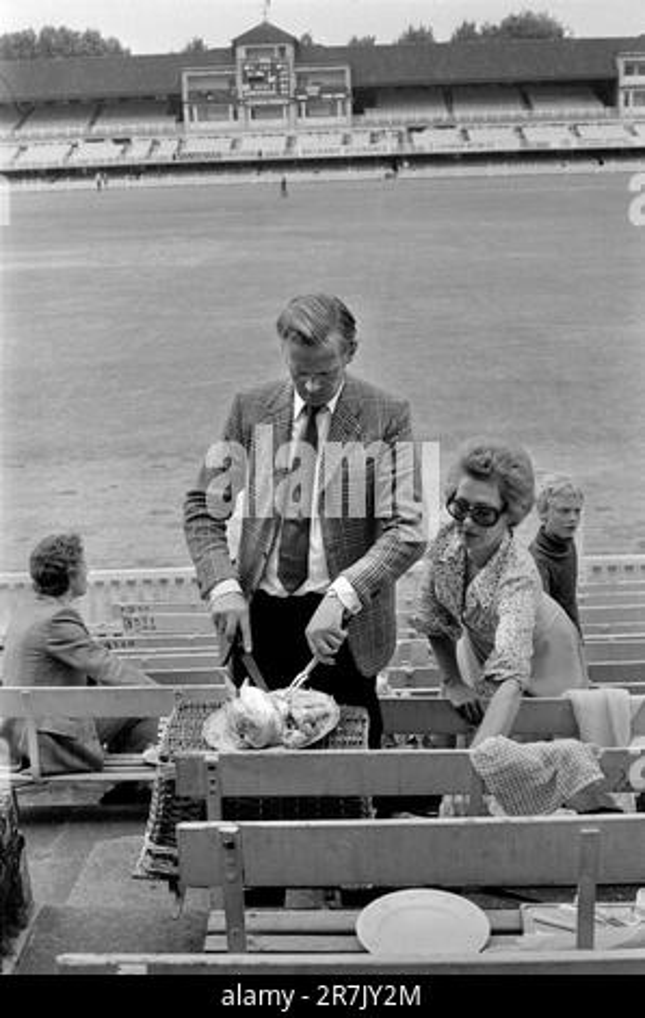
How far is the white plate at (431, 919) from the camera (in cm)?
269.5
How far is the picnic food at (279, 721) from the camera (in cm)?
300.6
